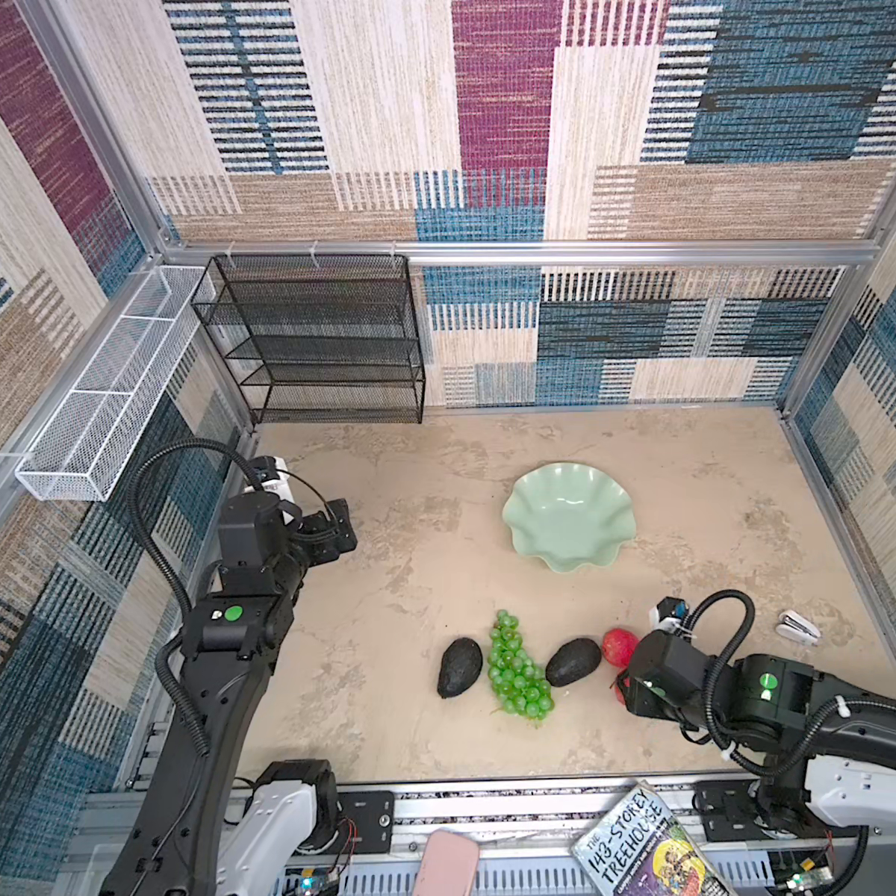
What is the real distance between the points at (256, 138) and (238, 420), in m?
0.597
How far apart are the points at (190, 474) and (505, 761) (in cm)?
75.1
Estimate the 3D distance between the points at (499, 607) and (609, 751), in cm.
26.8
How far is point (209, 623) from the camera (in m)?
0.514
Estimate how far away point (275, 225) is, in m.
0.939
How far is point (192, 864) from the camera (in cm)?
39.5
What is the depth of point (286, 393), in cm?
121.9
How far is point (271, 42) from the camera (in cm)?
73.4
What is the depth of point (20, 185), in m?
0.684
